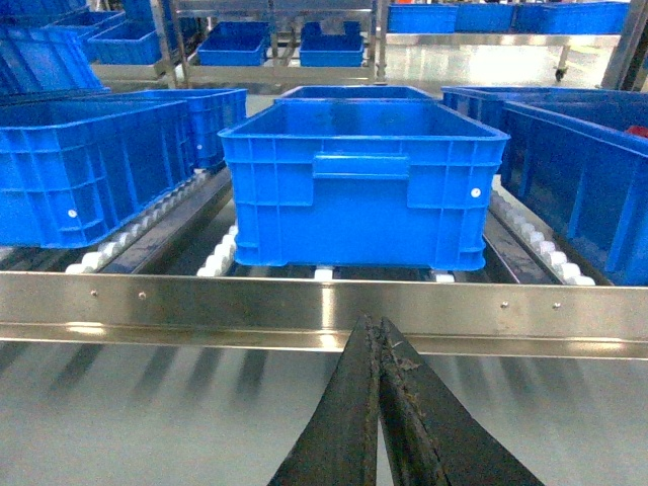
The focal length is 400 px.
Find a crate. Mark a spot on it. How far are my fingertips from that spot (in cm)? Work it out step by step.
Where the fingertips would meet: at (366, 342), depth ≈ 10.1 cm
Crate: at (349, 182), depth ≈ 44.4 cm
Ahead = object depth - fingertip depth = 44.4 - 10.1 = 34.3 cm
Right of the fingertips ≈ 1.2 cm
Down from the fingertips ≈ -9.9 cm
Distance = sqrt(ahead^2 + right^2 + down^2) = sqrt(34.3^2 + 1.2^2 + (-9.9)^2) = 35.7 cm
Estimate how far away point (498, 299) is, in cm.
43.7
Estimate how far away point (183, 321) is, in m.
0.470
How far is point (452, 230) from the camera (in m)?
0.470
